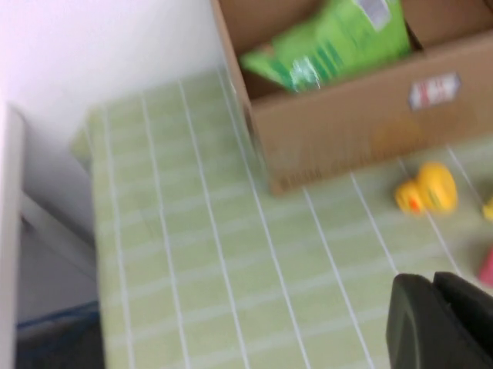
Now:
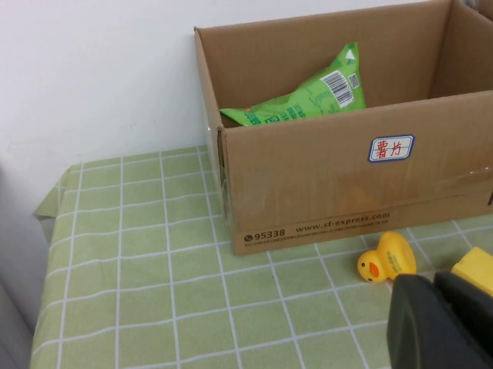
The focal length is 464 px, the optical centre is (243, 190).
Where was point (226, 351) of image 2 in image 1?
[276, 294]
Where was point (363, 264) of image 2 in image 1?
[402, 200]
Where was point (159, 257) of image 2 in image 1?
[199, 206]
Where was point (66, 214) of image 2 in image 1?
[101, 164]
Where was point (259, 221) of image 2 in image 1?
[294, 170]
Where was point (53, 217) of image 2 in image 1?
[87, 153]
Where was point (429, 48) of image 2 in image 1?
out of view
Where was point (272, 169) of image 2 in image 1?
[303, 129]
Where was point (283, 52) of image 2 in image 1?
out of view
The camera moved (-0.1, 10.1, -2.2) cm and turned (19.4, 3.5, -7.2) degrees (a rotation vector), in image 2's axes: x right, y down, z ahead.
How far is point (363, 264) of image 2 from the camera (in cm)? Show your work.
Same point in image 1: (402, 200)
Lens distortion: small
Without the rotation = (402, 200) rotated by (-19.4, -3.5, 7.2) degrees = (368, 382)
Disparity in y = 382 − 264 = 118 px
Pixels from centre = 382 − 190 = 192 px
Depth = (focal length × move down − pixels from centre × move ahead) ÷ disparity = (464 × 10.1 − 192 × (-2.2)) ÷ 118 = (4686.4 − (-422.4)) ÷ 118 = 5108.8 ÷ 118 = 43.3 cm
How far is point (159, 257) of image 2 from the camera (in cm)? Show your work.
Same point in image 1: (199, 206)
Lens distortion: small
Without the rotation = (199, 206) rotated by (-19.4, -3.5, 7.2) degrees = (154, 364)
Disparity in y = 364 − 257 = 107 px
Pixels from centre = 364 − 190 = 174 px
Depth = (focal length × move down − pixels from centre × move ahead) ÷ disparity = (464 × 10.1 − 174 × (-2.2)) ÷ 107 = (4686.4 − (-382.8)) ÷ 107 = 5069.2 ÷ 107 = 47.4 cm
